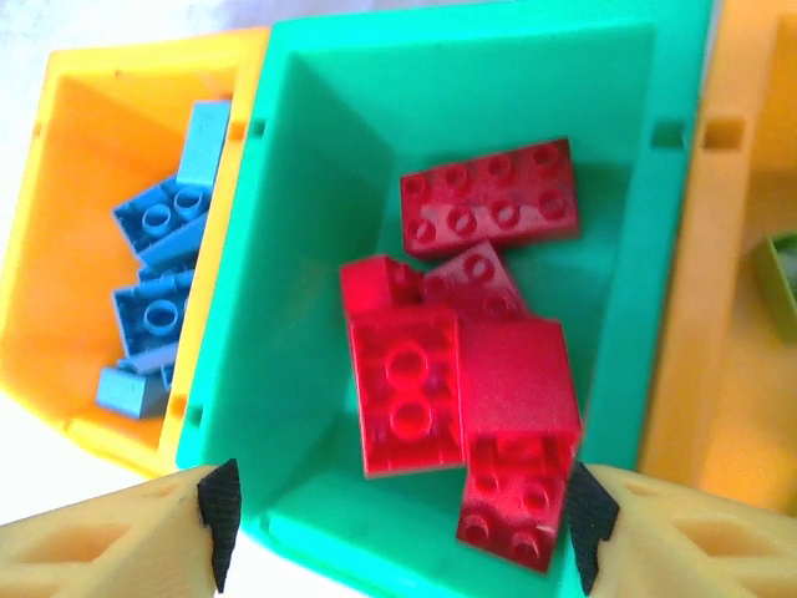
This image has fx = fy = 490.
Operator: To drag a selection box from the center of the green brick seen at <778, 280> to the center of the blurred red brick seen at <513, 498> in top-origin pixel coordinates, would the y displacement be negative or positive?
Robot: positive
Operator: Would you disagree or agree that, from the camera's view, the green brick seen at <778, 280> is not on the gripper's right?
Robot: disagree
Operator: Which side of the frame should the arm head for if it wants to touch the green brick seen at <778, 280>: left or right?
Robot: right
